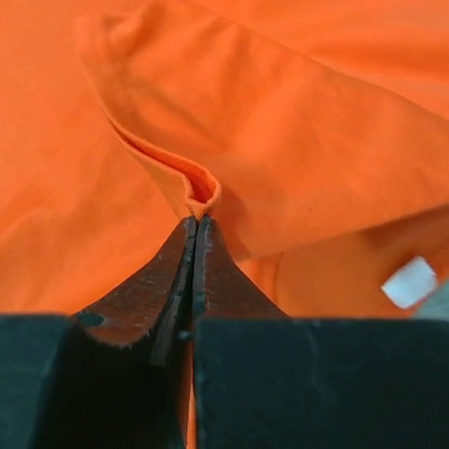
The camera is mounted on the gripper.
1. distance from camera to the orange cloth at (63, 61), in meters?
0.288
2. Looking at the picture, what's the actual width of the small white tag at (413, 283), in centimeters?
2.6
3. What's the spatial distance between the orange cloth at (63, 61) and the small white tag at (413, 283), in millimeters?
231
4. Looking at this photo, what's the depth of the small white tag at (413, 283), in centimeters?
25.7
